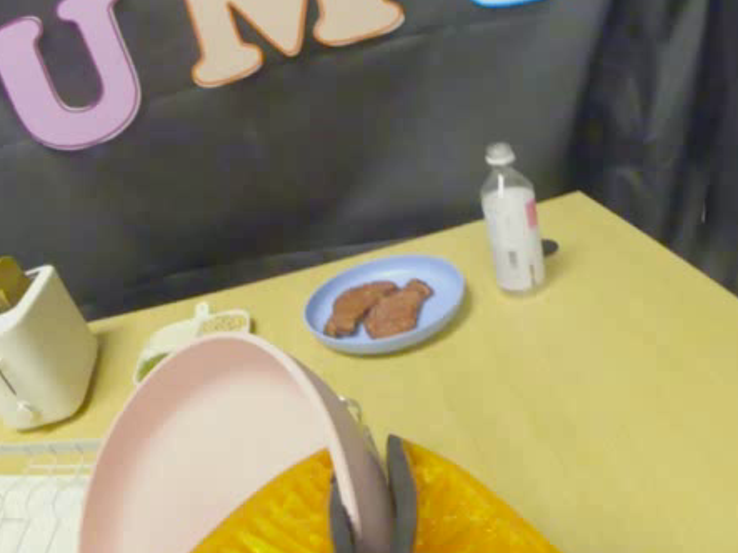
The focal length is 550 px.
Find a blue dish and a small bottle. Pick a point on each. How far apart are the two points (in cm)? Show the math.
Blue dish: pixel (410, 267), depth ≈ 70.8 cm
Small bottle: pixel (507, 192), depth ≈ 57.1 cm
Offset in the image plane ≈ 13.9 cm
Depth offset = 70.8 - 57.1 = 13.7 cm
Total distance = √(offset in the image plane² + depth offset²) = √(13.9² + 13.7²) = 19.5 cm
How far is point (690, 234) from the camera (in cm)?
92.1
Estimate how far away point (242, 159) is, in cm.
89.1
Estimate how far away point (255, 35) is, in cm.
80.8
